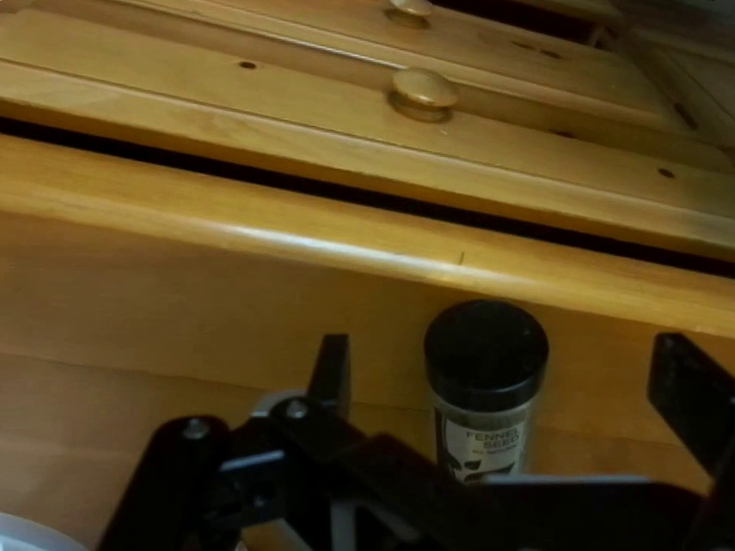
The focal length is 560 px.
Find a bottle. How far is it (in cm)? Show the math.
Position in the image: (484, 335)
Endpoints: (433, 396), (541, 384)
Size in pixels = sqrt((541 - 433)^2 + (396 - 384)^2) = 109 px
Physical size ≈ 3.8 cm
Depth = focal length * physical size / size in pixels = 560 * 3.8 / 109 = 19.5 cm
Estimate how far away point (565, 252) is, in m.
0.246
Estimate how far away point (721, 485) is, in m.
0.085
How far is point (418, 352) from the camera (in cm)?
24.3
